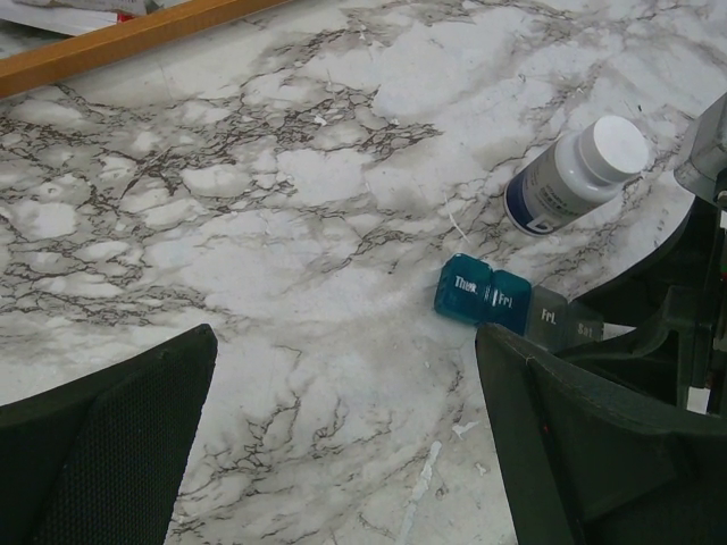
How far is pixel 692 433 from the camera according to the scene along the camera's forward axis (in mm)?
56

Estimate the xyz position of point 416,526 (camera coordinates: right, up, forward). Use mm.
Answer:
(27, -140, 249)

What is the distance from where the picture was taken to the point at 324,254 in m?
0.28

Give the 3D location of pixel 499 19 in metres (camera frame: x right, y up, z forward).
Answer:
(0.114, 0.224, 0.383)

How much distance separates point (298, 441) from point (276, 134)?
7.58 inches

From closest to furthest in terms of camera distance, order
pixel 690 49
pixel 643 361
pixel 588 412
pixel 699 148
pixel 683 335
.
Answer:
pixel 588 412
pixel 699 148
pixel 683 335
pixel 643 361
pixel 690 49

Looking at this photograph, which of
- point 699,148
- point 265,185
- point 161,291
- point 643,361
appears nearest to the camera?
point 699,148

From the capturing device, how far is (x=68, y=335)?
22.9 cm

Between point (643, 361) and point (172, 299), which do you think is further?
point (172, 299)

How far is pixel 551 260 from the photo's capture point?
1.068 feet

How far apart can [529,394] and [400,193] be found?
0.22 metres

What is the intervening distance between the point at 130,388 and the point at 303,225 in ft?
0.64

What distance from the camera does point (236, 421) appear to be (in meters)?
0.24

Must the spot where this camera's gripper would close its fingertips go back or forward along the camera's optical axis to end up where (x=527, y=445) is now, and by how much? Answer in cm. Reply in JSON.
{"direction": "back", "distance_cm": 4.4}

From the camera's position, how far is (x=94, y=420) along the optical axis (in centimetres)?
8.2

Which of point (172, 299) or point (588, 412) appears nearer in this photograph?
point (588, 412)

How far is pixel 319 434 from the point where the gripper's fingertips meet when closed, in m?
0.12

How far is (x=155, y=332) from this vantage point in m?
0.24

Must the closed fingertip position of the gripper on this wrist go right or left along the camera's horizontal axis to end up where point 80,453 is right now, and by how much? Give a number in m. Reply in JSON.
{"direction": "left", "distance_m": 0.044}

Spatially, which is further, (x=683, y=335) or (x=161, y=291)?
(x=161, y=291)

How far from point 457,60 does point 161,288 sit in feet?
0.92

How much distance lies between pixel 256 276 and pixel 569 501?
0.696 ft

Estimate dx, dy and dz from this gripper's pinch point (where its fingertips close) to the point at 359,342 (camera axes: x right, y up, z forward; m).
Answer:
(0.002, -0.020, 0.121)

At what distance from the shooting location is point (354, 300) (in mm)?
277

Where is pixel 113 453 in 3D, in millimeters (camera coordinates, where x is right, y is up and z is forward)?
(-51, -35, 88)

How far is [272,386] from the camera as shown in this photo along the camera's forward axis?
0.25 m

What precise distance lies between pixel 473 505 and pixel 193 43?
0.34 m
